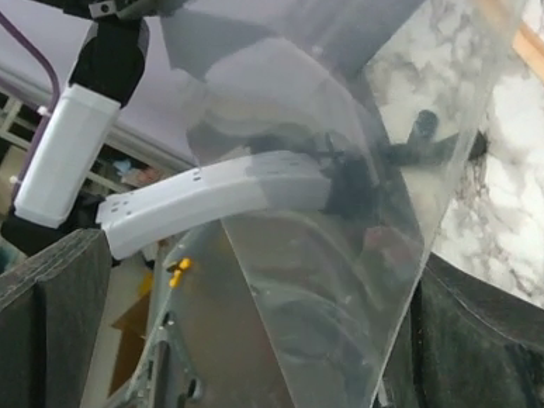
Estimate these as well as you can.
In terms of distance to the camera, between point column 505, row 134 and point column 138, row 203 the larger belongs to point column 138, row 203.
Measured point to point, point column 505, row 134 and point column 442, row 265 are 18.1 inches apart.
In camera coordinates, point column 13, row 125 has a depth of 102.3 inches.
